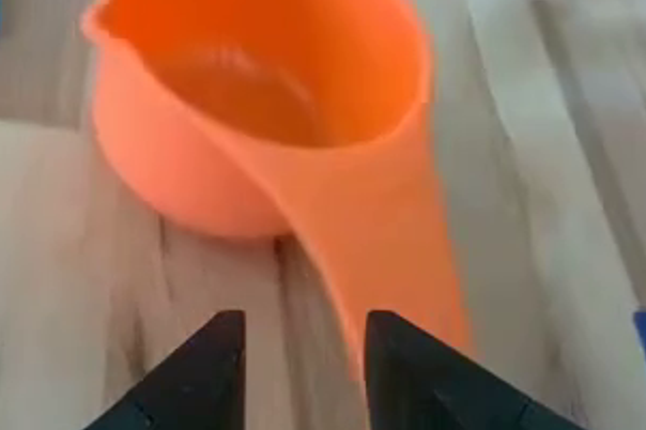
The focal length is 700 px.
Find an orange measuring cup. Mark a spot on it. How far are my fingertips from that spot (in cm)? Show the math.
Where the fingertips would meet: at (314, 345), depth ≈ 11.0 cm
Orange measuring cup: at (262, 65), depth ≈ 21.6 cm
Ahead = object depth − fingertip depth = 21.6 − 11.0 = 10.6 cm
Right of the fingertips ≈ -0.7 cm
Down from the fingertips ≈ -6.8 cm
Total distance = √(ahead² + right² + down²) = √(10.6² + (-0.7)² + (-6.8)²) = 12.6 cm
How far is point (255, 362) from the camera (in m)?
0.183
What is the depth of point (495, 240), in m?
0.231
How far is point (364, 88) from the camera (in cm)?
19.7
